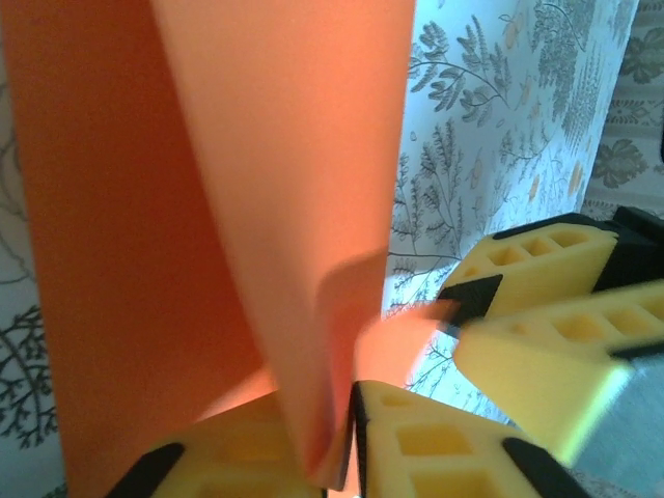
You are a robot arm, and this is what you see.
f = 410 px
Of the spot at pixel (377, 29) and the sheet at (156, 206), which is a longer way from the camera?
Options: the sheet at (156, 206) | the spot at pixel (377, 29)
the spot at pixel (377, 29)

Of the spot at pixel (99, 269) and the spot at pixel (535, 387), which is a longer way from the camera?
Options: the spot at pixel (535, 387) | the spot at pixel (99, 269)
the spot at pixel (535, 387)

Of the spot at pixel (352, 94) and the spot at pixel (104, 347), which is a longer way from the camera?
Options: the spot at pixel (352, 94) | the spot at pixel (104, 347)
the spot at pixel (352, 94)

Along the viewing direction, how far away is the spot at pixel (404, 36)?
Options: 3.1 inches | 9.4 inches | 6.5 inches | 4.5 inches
4.5 inches

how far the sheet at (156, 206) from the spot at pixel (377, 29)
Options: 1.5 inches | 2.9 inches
2.9 inches

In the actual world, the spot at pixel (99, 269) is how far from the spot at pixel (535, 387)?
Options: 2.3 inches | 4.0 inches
4.0 inches

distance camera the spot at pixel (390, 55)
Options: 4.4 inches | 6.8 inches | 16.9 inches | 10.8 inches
4.4 inches

